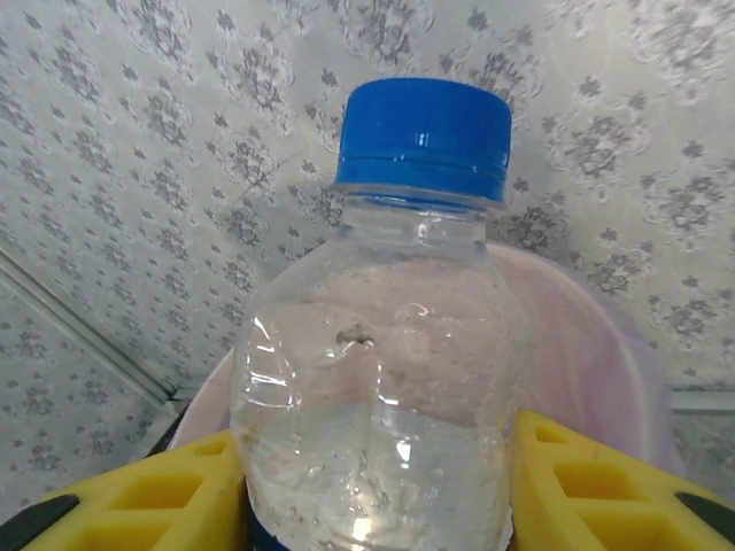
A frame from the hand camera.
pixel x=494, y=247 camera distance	283 millimeters.
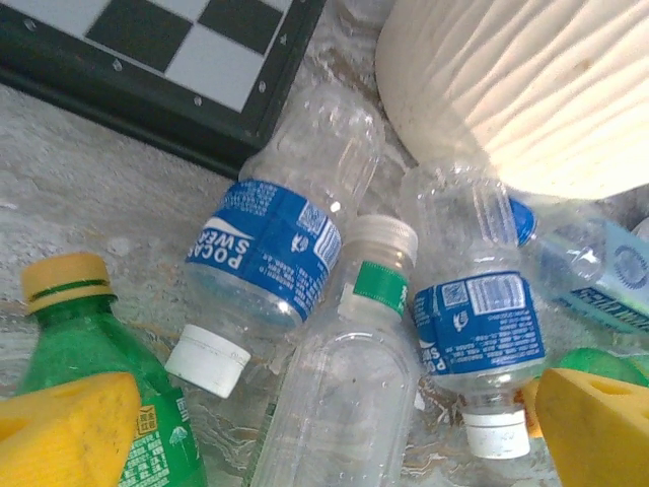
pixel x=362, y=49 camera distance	308 millimeters.
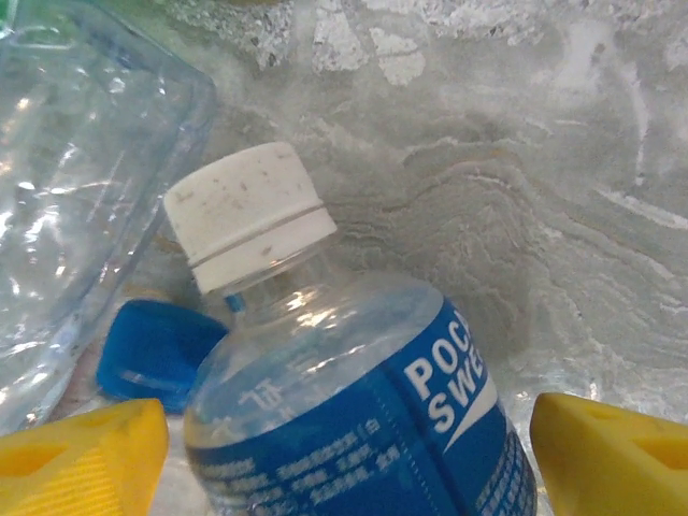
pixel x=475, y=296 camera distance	117 millimeters.
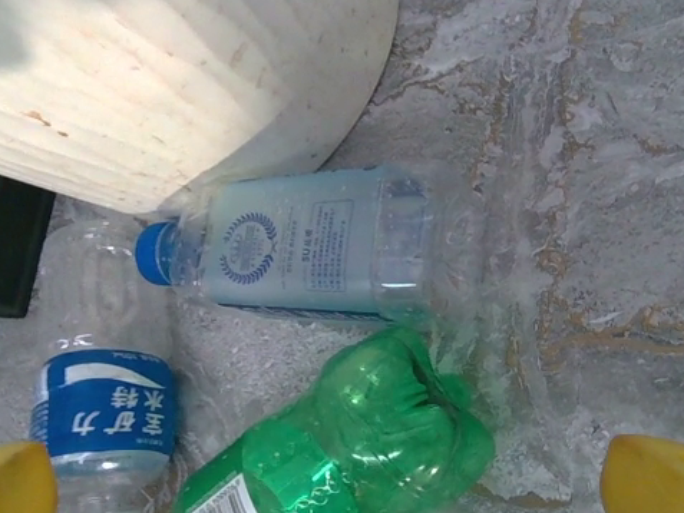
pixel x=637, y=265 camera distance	198 millimeters.
